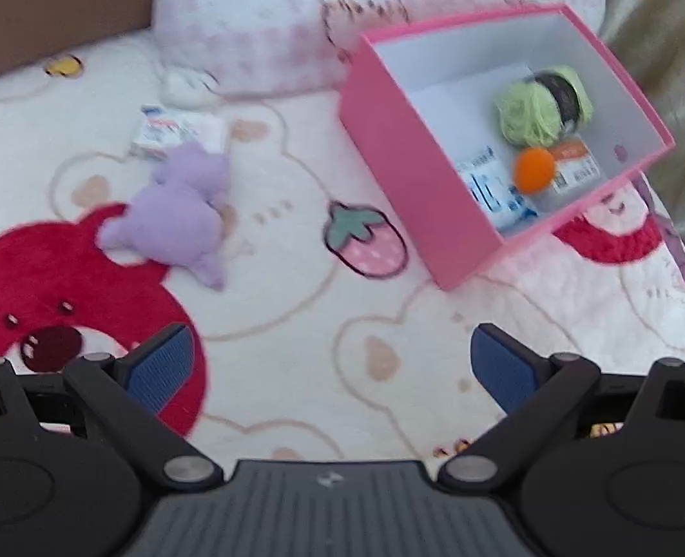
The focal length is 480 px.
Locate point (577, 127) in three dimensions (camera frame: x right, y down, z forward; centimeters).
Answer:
(25.6, -15.5, 45.9)

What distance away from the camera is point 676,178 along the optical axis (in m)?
0.676

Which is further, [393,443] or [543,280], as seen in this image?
[543,280]

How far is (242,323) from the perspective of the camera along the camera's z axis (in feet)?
1.202

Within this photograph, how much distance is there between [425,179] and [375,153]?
7.2 cm

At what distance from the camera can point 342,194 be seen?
0.423 m

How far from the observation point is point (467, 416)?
371 mm

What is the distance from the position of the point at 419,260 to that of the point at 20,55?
1.418 ft

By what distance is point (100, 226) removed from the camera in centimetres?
35.9

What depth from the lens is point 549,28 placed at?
18.68 inches

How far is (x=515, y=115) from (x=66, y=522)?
1.591ft

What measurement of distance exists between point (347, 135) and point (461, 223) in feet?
0.533

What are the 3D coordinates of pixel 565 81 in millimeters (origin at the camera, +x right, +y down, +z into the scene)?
(238, -200, 438)

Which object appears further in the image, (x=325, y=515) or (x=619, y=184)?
(x=619, y=184)

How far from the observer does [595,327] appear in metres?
0.427

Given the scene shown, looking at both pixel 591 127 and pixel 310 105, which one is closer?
pixel 310 105

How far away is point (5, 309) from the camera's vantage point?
12.40 inches

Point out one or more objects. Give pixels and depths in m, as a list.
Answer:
- orange ball (533, 167): 0.413 m
- open pink box (420, 180): 0.367 m
- green yarn ball (542, 113): 0.423 m
- purple plush (185, 213): 0.353 m
- small white carton (171, 133): 0.381 m
- orange-labelled pack (573, 160): 0.456 m
